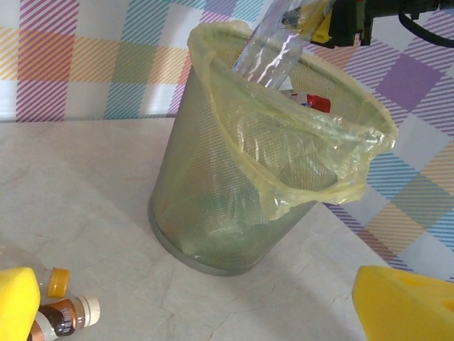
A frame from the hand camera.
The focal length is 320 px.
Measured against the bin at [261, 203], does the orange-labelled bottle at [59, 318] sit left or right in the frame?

left

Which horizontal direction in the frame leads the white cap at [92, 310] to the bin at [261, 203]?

right

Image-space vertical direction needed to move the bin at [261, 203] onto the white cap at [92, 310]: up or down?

down

